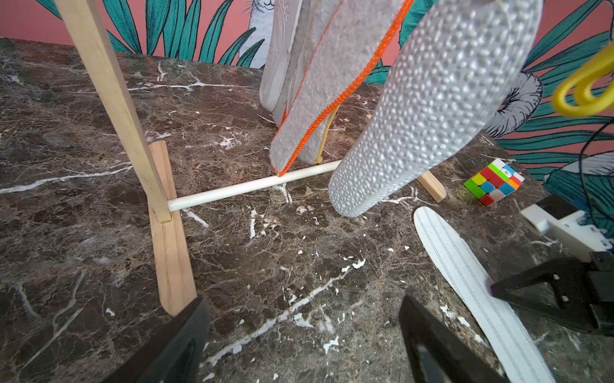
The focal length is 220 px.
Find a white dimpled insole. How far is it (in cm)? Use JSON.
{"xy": [463, 53], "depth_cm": 13.1}
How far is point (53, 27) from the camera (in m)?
0.397
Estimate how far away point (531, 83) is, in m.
0.584
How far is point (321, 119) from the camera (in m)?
0.229
